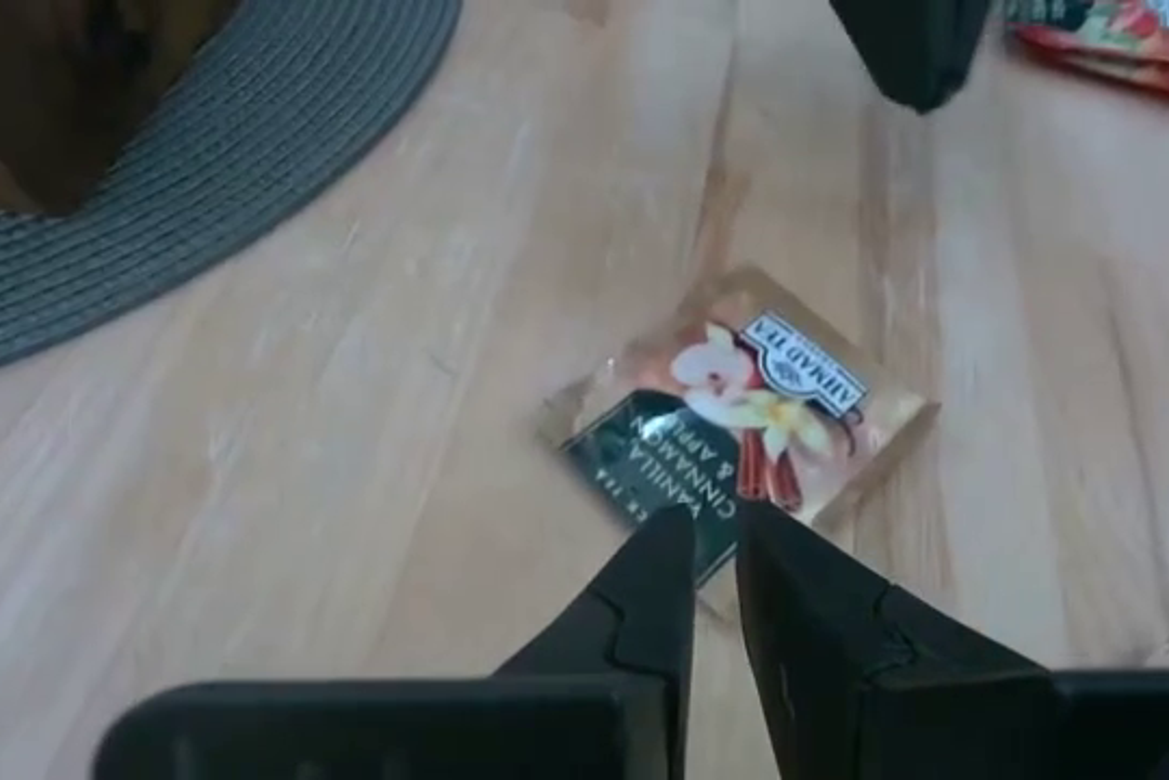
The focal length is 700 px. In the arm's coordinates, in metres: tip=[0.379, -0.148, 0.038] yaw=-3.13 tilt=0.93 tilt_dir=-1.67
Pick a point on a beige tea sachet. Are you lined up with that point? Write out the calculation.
Beige tea sachet: pixel (737, 423)
Going straight down, the gripper lands at: (666, 599)
Offset right in the picture ≈ 0.017 m
Offset up in the picture ≈ 0.041 m
Picture right, in the arm's axes = (cos(yaw), sin(yaw)) = (cos(-3.13), sin(-3.13)) = (-1.000, -0.012)
Picture up, in the arm's axes = (-sin(yaw), cos(yaw)) = (0.012, -1.000)
Move = offset right × picture right + offset up × picture up = 0.017 × (-1.000, -0.012) + 0.041 × (0.012, -1.000) = (-0.017, -0.041) m
Goal = tip + move = (0.379, -0.148) + (-0.017, -0.041) = (0.362, -0.189) m
Length of the move = √((-0.017)² + (-0.041)²) = 0.044 m
Lined up (within 0.02 m)? 0.044 ≥ 0.02, so no
